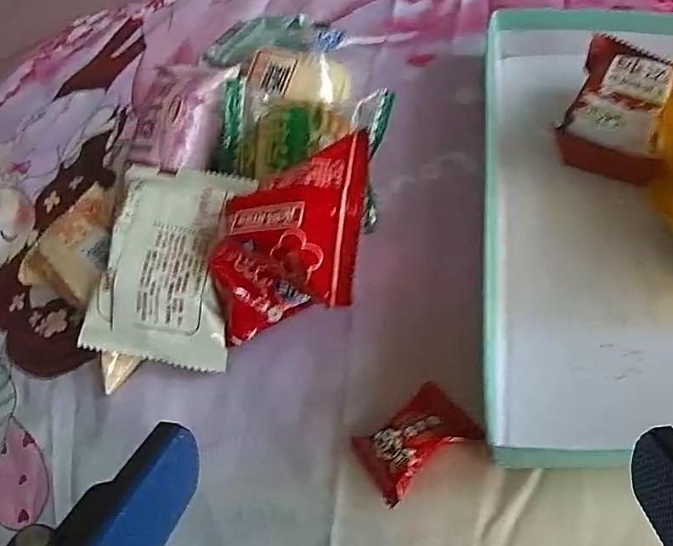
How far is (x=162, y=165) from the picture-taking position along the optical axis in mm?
240

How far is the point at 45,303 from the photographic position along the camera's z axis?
271mm

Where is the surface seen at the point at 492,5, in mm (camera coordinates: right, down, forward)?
(97, -175, 300)

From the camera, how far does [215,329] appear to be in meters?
0.211

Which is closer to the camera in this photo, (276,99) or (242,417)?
(242,417)

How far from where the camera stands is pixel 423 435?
0.168m

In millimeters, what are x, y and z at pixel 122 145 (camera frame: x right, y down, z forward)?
(-144, -83, 324)

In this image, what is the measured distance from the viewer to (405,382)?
189 millimetres

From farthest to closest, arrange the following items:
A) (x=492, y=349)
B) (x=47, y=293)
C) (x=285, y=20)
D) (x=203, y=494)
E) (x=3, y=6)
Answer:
1. (x=3, y=6)
2. (x=285, y=20)
3. (x=47, y=293)
4. (x=203, y=494)
5. (x=492, y=349)

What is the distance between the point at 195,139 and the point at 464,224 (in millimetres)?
133

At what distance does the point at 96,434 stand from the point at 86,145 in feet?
0.690

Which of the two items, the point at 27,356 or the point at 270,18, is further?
the point at 270,18

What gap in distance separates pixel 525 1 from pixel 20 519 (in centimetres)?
41.5

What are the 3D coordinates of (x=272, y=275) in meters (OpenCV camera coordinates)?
(-0.026, 0.001, 0.210)

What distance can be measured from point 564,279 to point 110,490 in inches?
6.76

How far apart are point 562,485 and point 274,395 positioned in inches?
4.42

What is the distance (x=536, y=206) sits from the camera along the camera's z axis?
21.1 cm

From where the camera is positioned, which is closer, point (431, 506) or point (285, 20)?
point (431, 506)

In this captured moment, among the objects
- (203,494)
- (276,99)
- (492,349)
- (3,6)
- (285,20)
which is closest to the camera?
(492,349)

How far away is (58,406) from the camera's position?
0.230m

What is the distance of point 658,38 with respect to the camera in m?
0.233

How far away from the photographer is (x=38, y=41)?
59.0 centimetres

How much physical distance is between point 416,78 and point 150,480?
0.254 meters
